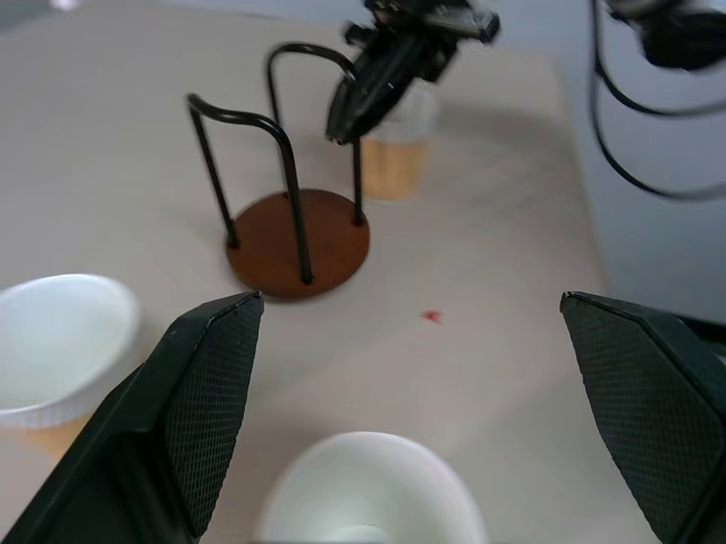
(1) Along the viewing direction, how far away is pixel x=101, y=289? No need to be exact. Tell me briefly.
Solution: Pixel x=101, y=289 lies at roughly 0.23 metres from the camera.
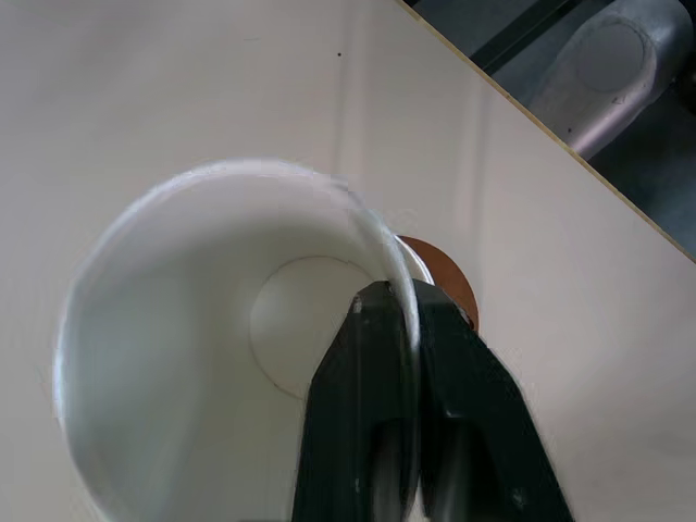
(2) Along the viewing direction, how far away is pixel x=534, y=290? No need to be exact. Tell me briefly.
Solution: Pixel x=534, y=290 lies at roughly 0.23 metres from the camera.
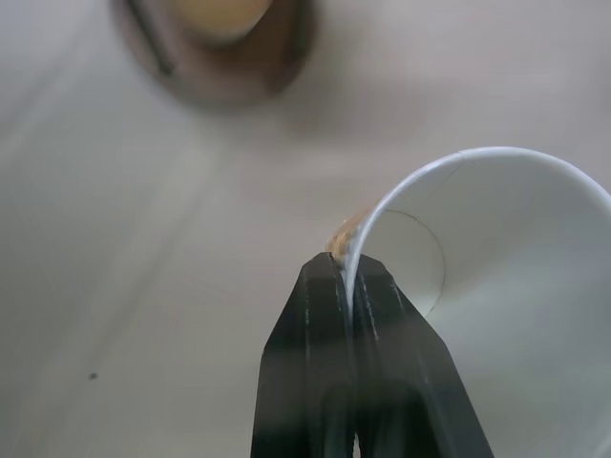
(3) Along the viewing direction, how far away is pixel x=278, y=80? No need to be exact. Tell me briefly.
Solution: Pixel x=278, y=80 lies at roughly 0.20 metres from the camera.
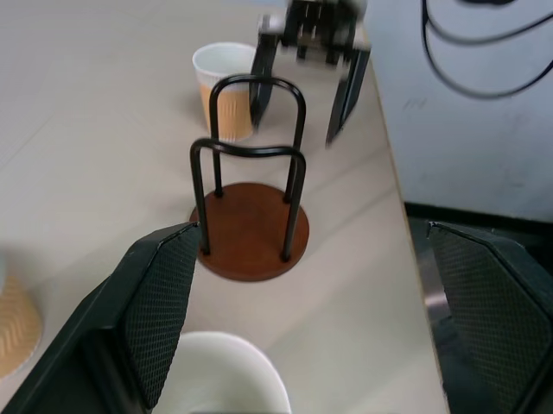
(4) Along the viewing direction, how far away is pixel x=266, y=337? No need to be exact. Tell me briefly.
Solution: Pixel x=266, y=337 lies at roughly 0.24 metres from the camera.
